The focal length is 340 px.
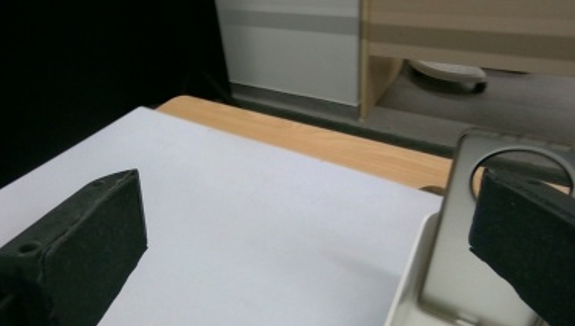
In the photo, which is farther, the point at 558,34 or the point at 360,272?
the point at 558,34

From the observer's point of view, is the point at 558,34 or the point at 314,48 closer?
the point at 558,34

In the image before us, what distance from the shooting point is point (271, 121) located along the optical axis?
59.6 cm

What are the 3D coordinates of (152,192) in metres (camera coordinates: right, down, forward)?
(-0.185, 0.040, 0.452)

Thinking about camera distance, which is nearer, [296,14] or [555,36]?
[555,36]

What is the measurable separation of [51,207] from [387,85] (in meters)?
1.738

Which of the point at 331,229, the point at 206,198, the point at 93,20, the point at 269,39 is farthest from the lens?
the point at 269,39

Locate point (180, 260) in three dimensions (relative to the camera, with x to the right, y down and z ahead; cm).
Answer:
(-11.6, 10.5, 36.0)

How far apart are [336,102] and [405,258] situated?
4.670 feet

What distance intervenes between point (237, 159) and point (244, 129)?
11.3cm

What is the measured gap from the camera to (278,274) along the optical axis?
0.334 meters

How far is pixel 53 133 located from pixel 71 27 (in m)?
0.349

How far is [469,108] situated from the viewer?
164.7cm

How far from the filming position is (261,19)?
5.252 ft

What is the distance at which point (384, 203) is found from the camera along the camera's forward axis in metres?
0.394

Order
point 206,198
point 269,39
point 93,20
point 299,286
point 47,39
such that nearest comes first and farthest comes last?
1. point 299,286
2. point 206,198
3. point 47,39
4. point 93,20
5. point 269,39

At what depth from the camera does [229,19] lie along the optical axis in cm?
169.7

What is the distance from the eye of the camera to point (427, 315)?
28.7 cm

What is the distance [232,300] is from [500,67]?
1332mm

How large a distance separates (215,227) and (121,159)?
23.3 centimetres

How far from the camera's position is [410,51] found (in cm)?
137.7

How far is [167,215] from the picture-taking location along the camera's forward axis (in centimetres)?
41.4

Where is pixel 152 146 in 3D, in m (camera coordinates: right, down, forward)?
(-0.221, -0.028, 0.541)
